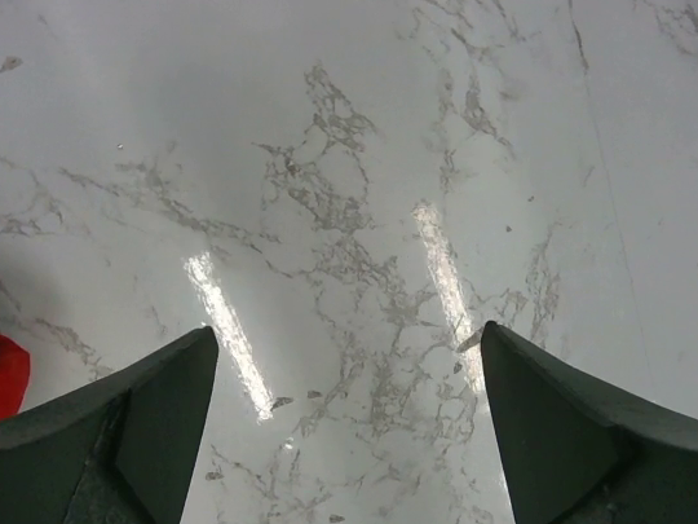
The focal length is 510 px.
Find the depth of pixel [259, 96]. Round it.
0.27 m
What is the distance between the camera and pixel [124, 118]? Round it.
0.26 m
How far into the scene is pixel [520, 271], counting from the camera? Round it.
0.32 m
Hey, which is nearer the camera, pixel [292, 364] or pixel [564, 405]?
pixel [564, 405]
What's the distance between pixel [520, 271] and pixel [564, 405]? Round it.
0.24 m
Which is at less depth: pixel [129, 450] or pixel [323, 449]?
pixel [129, 450]
